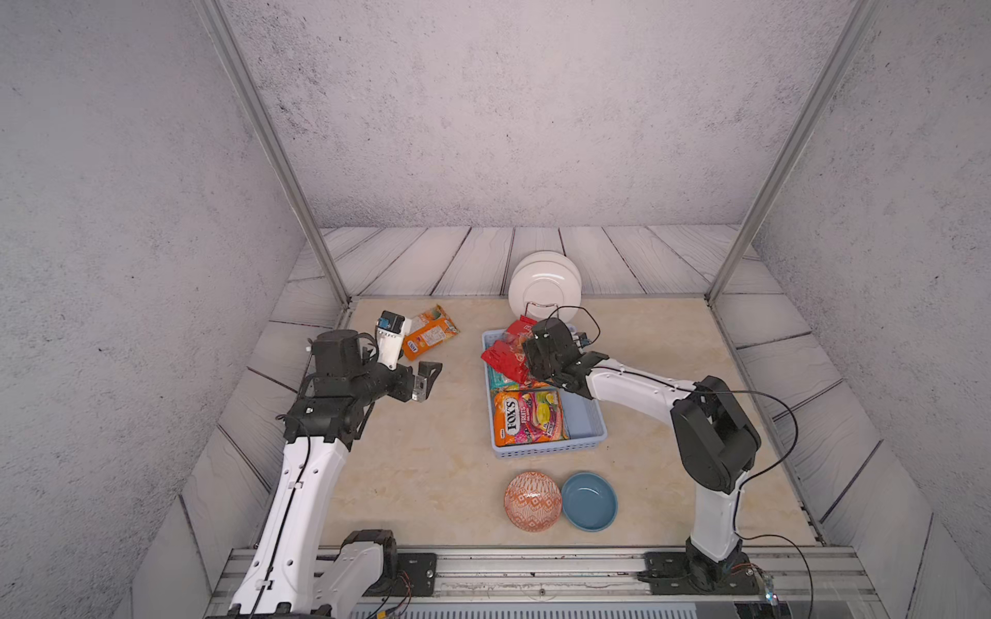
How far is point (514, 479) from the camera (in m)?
0.815
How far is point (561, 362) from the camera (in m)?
0.727
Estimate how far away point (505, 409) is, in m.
0.914
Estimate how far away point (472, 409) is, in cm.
98.4
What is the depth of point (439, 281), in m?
1.229
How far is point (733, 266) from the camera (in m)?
1.145
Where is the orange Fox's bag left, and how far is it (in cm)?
(521, 417), 89.6 cm
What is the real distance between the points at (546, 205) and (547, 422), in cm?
55.3
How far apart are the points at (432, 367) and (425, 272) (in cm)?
59.7
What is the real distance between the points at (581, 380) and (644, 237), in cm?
61.0
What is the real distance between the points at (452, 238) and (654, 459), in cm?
77.0
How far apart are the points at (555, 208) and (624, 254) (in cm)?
26.5
